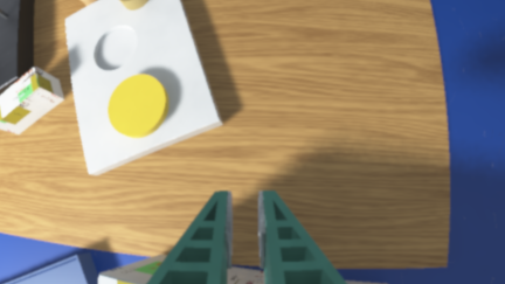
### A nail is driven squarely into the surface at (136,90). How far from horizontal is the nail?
90°

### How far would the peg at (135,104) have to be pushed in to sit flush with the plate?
0.8 centimeters

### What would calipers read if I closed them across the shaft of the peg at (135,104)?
4.9 centimeters

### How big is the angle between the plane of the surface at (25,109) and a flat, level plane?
90°

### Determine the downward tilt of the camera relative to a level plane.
77°

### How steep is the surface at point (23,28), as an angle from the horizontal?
88°

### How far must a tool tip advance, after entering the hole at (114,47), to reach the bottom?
0.6 centimeters

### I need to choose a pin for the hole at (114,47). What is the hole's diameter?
4.4 centimeters

